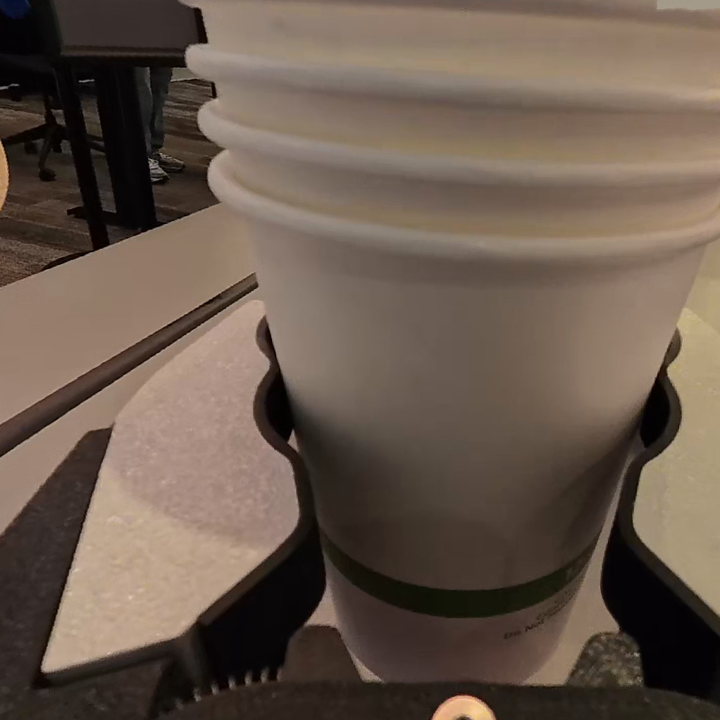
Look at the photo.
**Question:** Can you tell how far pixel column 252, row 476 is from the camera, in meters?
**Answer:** 0.084 meters.

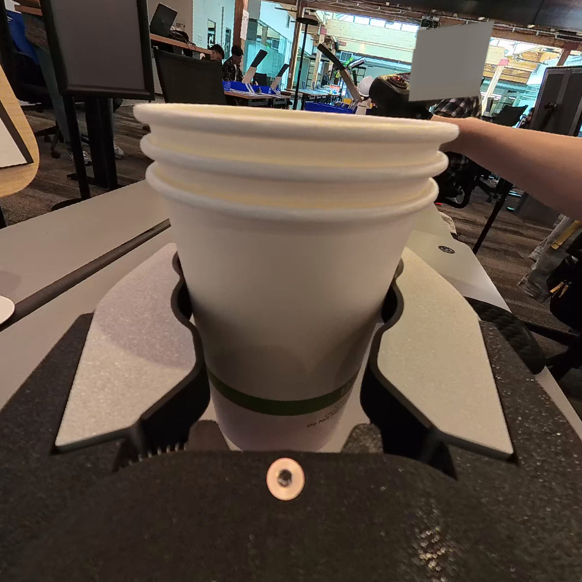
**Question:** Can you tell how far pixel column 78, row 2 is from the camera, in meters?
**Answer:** 0.601 meters.

